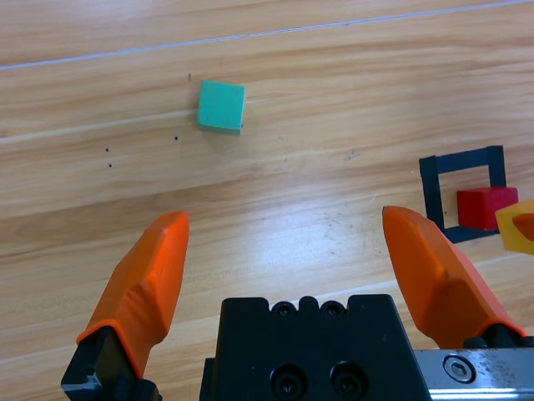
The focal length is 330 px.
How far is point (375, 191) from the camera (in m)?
0.361
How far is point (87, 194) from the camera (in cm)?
33.0
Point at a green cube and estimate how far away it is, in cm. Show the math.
Pixel: (222, 105)
Edge pixels: (218, 130), (224, 82)
Apparent size = sqrt((224 - 218)^2 + (130 - 82)^2) = 48 px
True size: about 4.3 cm
Depth = focal length * true size / apparent size = 330 * 4.3 / 48 = 29.6 cm
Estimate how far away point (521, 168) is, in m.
0.376
